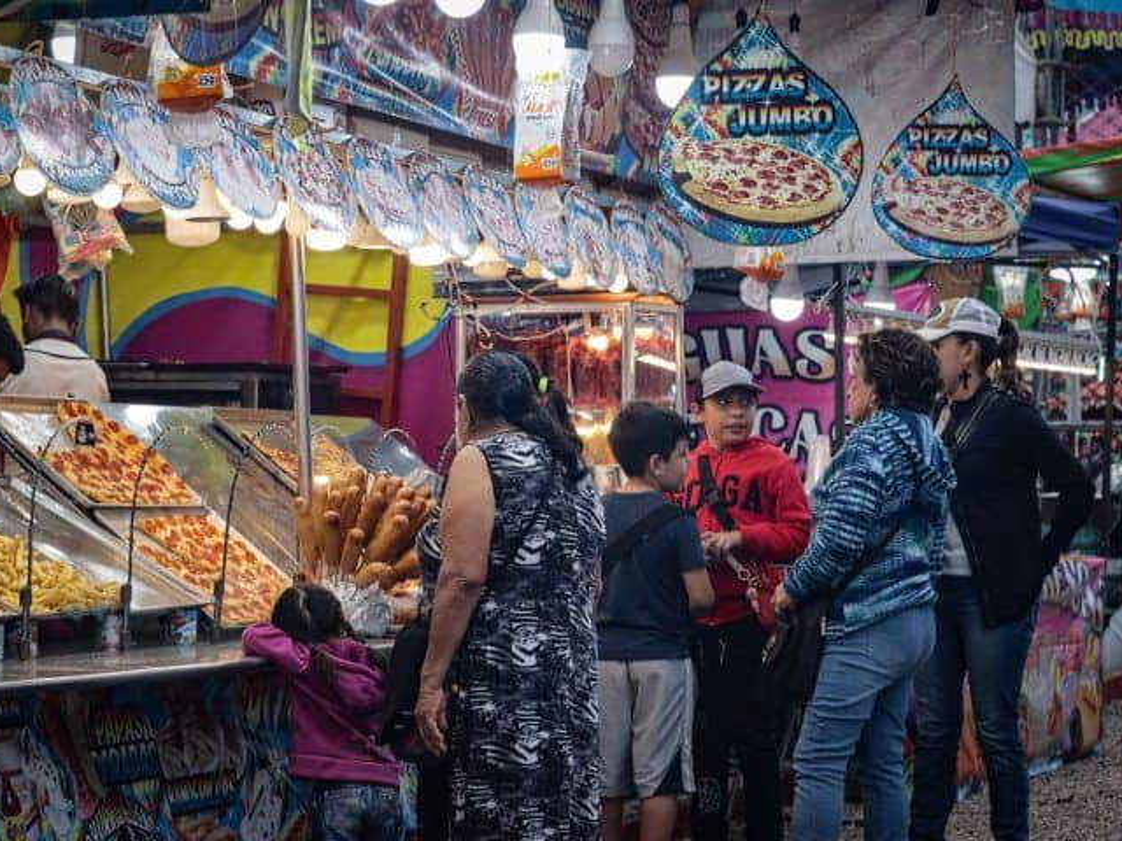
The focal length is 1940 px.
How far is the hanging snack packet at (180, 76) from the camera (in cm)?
614.1
